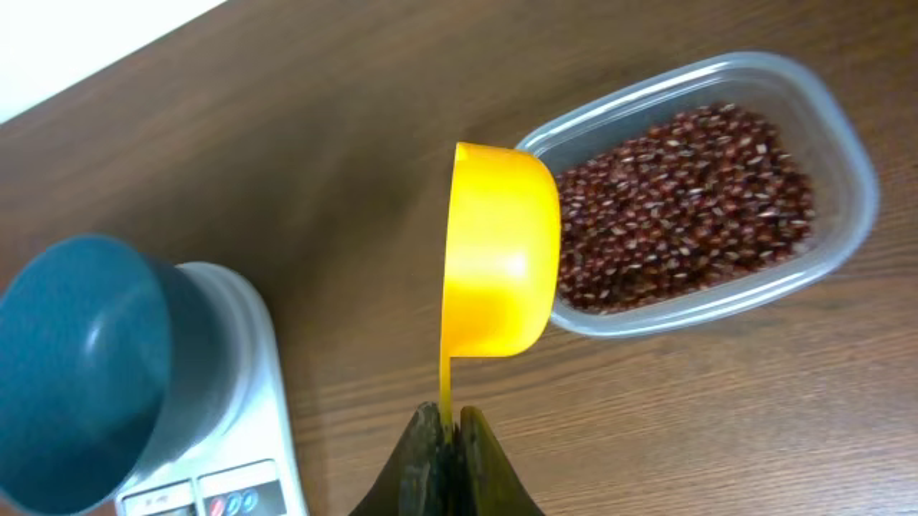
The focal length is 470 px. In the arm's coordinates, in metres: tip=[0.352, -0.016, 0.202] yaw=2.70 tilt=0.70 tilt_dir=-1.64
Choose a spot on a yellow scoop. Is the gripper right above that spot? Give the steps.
Yellow scoop: pixel (505, 209)
Where the gripper would land: (556, 382)
Offset right in the image ≈ 0.011 m, after correcting for the viewing angle (in raw pixels, the point is left of the landing spot)
Offset up in the image ≈ 0.047 m
Image right, in the arm's axes = (cos(yaw), sin(yaw)) = (cos(2.70), sin(2.70)) = (-0.904, 0.427)
Image up, in the arm's axes = (-sin(yaw), cos(yaw)) = (-0.427, -0.904)
Move = offset right * image right + offset up * image up = 0.011 * (-0.904, 0.427) + 0.047 * (-0.427, -0.904) = (-0.030, -0.038) m
Target = tip + move = (0.352, -0.016) + (-0.030, -0.038) = (0.322, -0.054) m
Distance to move = sqrt((-0.030)^2 + (-0.038)^2) = 0.048 m
Lined up (within 0.02 m)? 0.048 >= 0.02, so no
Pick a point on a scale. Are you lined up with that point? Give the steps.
Scale: pixel (234, 478)
Where the gripper would land: (556, 382)
Offset right in the image ≈ -0.222 m
Offset up in the image ≈ -0.068 m
Image right, in the arm's axes = (cos(yaw), sin(yaw)) = (cos(2.70), sin(2.70)) = (-0.904, 0.427)
Image up, in the arm's axes = (-sin(yaw), cos(yaw)) = (-0.427, -0.904)
Move = offset right * image right + offset up * image up = -0.222 * (-0.904, 0.427) + (-0.068) * (-0.427, -0.904) = (0.230, -0.033) m
Target = tip + move = (0.352, -0.016) + (0.230, -0.033) = (0.582, -0.049) m
Distance to move = sqrt(0.230^2 + (-0.033)^2) = 0.232 m
Lined up (within 0.02 m)? 0.232 >= 0.02, so no
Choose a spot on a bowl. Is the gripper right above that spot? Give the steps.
Bowl: pixel (756, 79)
Where the gripper would land: (556, 382)
Offset right in the image ≈ 0.110 m
Offset up in the image ≈ 0.148 m
Image right, in the arm's axes = (cos(yaw), sin(yaw)) = (cos(2.70), sin(2.70)) = (-0.904, 0.427)
Image up, in the arm's axes = (-sin(yaw), cos(yaw)) = (-0.427, -0.904)
Move = offset right * image right + offset up * image up = 0.110 * (-0.904, 0.427) + 0.148 * (-0.427, -0.904) = (-0.163, -0.087) m
Target = tip + move = (0.352, -0.016) + (-0.163, -0.087) = (0.189, -0.103) m
Distance to move = sqrt((-0.163)^2 + (-0.087)^2) = 0.185 m
Lined up (within 0.02 m)? 0.185 >= 0.02, so no
